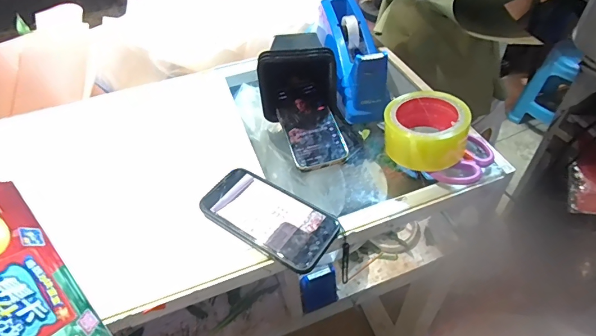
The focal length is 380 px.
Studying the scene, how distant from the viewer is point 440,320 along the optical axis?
3.065ft

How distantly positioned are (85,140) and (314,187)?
36.6cm

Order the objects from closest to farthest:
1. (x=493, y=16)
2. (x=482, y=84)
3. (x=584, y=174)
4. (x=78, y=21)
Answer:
(x=493, y=16), (x=584, y=174), (x=482, y=84), (x=78, y=21)

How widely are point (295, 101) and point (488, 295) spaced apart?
0.72 meters

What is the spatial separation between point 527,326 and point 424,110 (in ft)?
2.25

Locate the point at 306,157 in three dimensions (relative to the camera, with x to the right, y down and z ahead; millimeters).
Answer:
(11, -14, 487)

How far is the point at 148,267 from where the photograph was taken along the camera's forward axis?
0.43 m

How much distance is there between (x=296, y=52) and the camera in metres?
0.50

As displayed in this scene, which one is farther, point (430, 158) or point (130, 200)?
point (130, 200)

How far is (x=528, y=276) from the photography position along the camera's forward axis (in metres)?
0.87

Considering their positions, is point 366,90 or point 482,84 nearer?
point 366,90

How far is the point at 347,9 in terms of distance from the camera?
60.9cm

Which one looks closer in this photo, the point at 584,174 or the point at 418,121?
the point at 418,121

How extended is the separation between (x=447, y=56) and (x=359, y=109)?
0.32m

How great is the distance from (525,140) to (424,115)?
1.30 m

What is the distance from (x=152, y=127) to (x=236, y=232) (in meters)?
0.29

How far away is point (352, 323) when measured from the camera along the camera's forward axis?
1.08m

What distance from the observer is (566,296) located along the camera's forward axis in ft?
2.72

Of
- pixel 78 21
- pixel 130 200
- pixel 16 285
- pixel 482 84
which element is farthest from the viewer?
pixel 78 21

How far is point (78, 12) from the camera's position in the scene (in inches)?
35.91

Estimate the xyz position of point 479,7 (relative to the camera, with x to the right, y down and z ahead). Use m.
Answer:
(0.317, -0.280, 0.633)

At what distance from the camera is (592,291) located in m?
0.80

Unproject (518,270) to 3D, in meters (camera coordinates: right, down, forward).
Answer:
(0.531, 0.247, 0.888)
